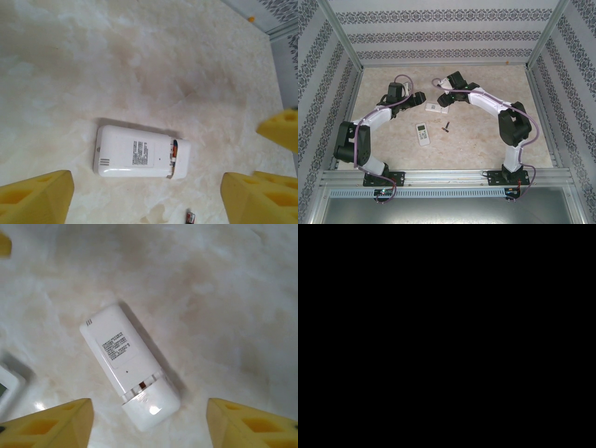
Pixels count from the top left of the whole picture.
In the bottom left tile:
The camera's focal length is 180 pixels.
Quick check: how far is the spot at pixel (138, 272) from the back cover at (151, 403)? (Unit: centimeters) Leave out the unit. 15.8
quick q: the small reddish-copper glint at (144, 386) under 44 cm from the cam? yep
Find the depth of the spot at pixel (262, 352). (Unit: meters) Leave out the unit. 0.203
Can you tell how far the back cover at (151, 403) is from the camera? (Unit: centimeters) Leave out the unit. 18.3
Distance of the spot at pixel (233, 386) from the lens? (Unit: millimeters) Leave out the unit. 198
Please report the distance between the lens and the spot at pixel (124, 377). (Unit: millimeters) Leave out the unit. 190
